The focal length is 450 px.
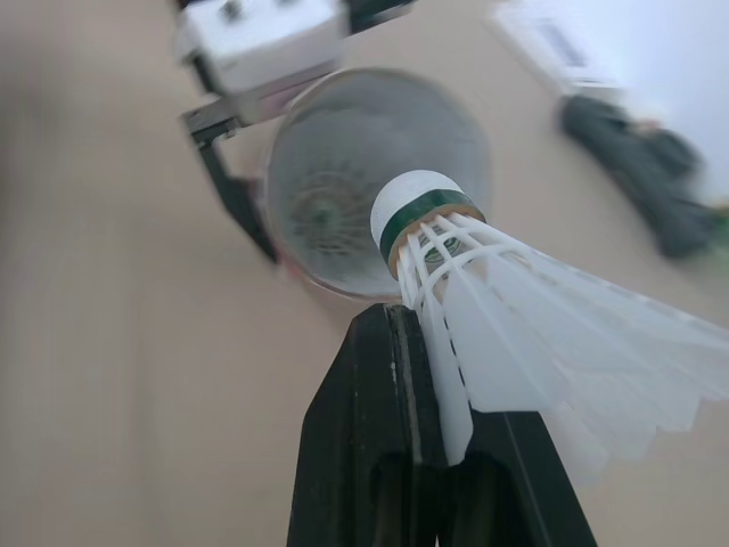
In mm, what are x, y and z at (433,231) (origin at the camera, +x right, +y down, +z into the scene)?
(14, -9, 93)

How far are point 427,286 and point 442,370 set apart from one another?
20 mm

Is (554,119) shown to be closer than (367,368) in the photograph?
No

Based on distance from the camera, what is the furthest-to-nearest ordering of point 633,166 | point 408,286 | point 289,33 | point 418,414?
1. point 633,166
2. point 289,33
3. point 408,286
4. point 418,414

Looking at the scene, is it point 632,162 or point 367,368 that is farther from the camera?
point 632,162

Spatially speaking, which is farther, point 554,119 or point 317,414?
point 554,119

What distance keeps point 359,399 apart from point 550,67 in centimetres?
62.9

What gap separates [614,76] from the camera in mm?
589

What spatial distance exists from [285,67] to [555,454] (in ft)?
0.441

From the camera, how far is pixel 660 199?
446 millimetres

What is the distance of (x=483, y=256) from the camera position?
0.084 metres

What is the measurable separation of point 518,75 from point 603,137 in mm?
139

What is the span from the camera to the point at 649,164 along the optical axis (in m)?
0.486

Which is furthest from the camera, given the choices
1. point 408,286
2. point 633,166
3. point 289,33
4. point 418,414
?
point 633,166

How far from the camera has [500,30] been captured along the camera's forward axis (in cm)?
60.0

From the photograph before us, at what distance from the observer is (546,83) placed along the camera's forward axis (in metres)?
0.565

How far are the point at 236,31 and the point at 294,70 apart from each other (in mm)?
21

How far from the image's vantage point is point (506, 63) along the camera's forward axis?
56.2 cm

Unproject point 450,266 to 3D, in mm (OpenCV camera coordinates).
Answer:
(15, -2, 82)

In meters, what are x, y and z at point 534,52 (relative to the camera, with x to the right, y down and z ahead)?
(0.218, -0.287, 0.579)

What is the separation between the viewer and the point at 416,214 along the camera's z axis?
0.097 metres

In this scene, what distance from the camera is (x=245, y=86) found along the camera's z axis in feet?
0.474
